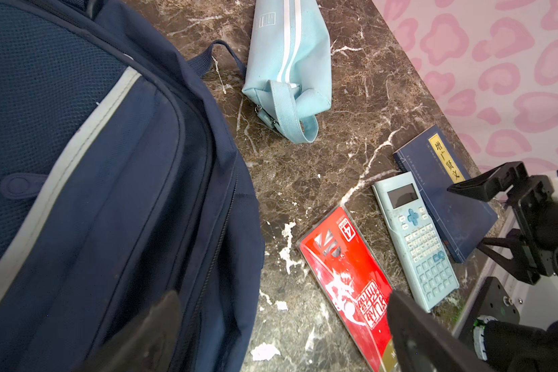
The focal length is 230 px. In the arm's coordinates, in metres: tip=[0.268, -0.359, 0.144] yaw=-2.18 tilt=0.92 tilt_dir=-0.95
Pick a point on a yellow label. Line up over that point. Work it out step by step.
Yellow label: at (436, 142)
Going straight down, the gripper lands at: (235, 292)
Error right in the picture ≈ 0.354 m
Error up in the picture ≈ 0.206 m
Picture right, in the arm's axes = (cos(yaw), sin(yaw)) = (cos(-2.18), sin(-2.18)) = (-0.572, -0.820)
Picture up, in the arm's axes = (-sin(yaw), cos(yaw)) = (0.820, -0.572)
Move = error right * picture right + error up * picture up = 0.354 * (-0.572, -0.820) + 0.206 * (0.820, -0.572) = (-0.034, -0.408) m
Target = tip + move = (0.268, -0.359) + (-0.034, -0.408) = (0.234, -0.767) m
Length of the move = sqrt((-0.034)^2 + (-0.408)^2) = 0.409 m
Lined up before the move (within 0.02 m)? 0.409 >= 0.02, so no
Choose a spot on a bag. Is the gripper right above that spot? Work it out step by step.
Bag: at (288, 68)
Going straight down, the gripper lands at: (235, 292)
Error right in the picture ≈ 0.051 m
Error up in the picture ≈ 0.221 m
Picture right, in the arm's axes = (cos(yaw), sin(yaw)) = (cos(-2.18), sin(-2.18)) = (-0.572, -0.820)
Picture up, in the arm's axes = (-sin(yaw), cos(yaw)) = (0.820, -0.572)
Move = error right * picture right + error up * picture up = 0.051 * (-0.572, -0.820) + 0.221 * (0.820, -0.572) = (0.152, -0.168) m
Target = tip + move = (0.268, -0.359) + (0.152, -0.168) = (0.420, -0.527) m
Length of the move = sqrt(0.152^2 + (-0.168)^2) = 0.227 m
Lined up (within 0.02 m)? 0.227 >= 0.02, so no
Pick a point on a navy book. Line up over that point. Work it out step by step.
Navy book: at (463, 217)
Going straight down, the gripper lands at: (235, 292)
Error right in the picture ≈ 0.384 m
Error up in the picture ≈ 0.086 m
Picture right, in the arm's axes = (cos(yaw), sin(yaw)) = (cos(-2.18), sin(-2.18)) = (-0.572, -0.820)
Picture up, in the arm's axes = (-sin(yaw), cos(yaw)) = (0.820, -0.572)
Move = error right * picture right + error up * picture up = 0.384 * (-0.572, -0.820) + 0.086 * (0.820, -0.572) = (-0.149, -0.364) m
Target = tip + move = (0.268, -0.359) + (-0.149, -0.364) = (0.119, -0.723) m
Length of the move = sqrt((-0.149)^2 + (-0.364)^2) = 0.393 m
Lined up before the move (within 0.02 m)? 0.393 >= 0.02, so no
